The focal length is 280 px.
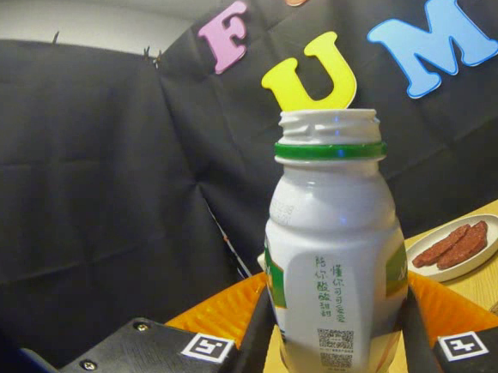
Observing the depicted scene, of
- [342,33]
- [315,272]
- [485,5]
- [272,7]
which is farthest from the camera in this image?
[272,7]

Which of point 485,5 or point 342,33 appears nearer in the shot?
point 485,5

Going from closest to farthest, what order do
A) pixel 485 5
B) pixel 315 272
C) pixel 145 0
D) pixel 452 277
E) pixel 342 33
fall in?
pixel 315 272
pixel 452 277
pixel 485 5
pixel 342 33
pixel 145 0

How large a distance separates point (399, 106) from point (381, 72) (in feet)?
0.434

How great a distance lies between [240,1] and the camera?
1.004 m

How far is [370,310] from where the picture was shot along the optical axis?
0.270 ft

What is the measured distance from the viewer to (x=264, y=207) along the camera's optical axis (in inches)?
38.73

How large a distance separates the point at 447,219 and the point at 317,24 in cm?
85.3

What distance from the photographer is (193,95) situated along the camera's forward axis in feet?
3.656

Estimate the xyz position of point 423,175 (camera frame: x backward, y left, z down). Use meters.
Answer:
(-0.663, -0.472, -0.029)

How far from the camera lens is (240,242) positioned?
3.346ft

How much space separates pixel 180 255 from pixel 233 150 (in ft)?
1.502

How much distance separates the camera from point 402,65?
641 mm

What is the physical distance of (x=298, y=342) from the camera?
0.099 metres

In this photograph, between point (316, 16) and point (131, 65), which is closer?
point (316, 16)

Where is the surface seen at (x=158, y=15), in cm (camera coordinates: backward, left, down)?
(-164.5, 80.1, -136.1)

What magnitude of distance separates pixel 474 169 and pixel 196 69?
3.800 feet

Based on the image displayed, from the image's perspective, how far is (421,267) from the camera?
1.092ft

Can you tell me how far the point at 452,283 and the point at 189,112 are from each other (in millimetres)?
1064

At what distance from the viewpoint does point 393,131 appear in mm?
699

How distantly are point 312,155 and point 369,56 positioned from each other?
82.4cm

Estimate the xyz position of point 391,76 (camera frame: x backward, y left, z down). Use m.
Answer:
(-0.671, -0.392, -0.364)

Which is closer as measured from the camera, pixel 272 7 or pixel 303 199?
pixel 303 199
